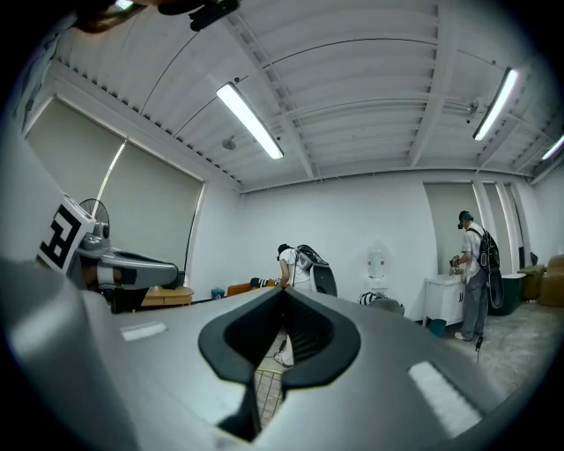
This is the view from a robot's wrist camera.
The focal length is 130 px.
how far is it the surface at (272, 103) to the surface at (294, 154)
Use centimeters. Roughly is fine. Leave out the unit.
110
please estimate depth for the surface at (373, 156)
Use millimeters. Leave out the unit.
1957
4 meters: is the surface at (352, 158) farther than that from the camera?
no
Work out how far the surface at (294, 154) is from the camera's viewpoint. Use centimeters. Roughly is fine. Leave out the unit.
222
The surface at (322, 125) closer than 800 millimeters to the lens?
no
